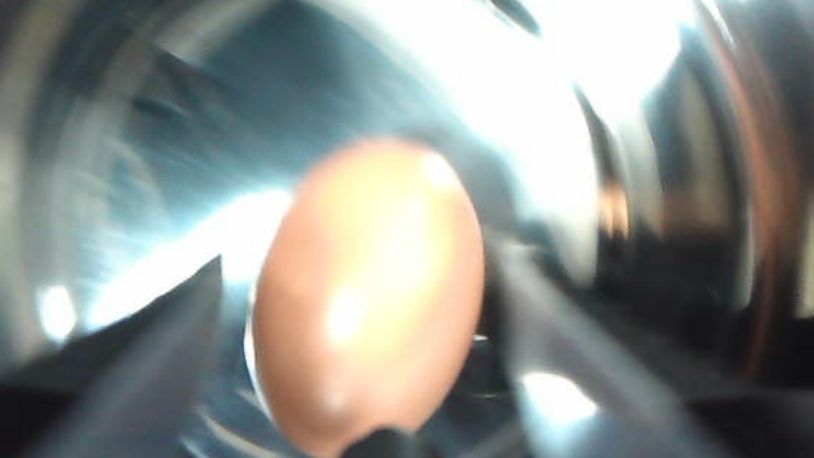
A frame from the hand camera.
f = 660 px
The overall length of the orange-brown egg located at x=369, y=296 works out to 7.0 centimeters.
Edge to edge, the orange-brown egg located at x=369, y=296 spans 4.6 centimeters.
